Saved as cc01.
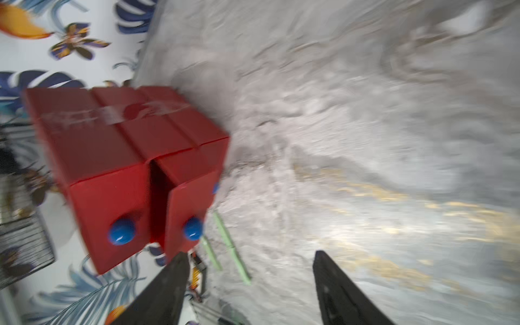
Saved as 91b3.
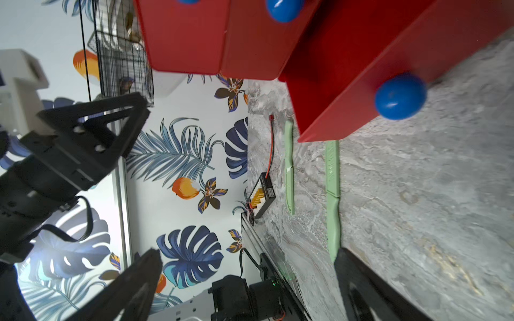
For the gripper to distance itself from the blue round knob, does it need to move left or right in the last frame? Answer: left
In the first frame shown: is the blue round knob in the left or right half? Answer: left
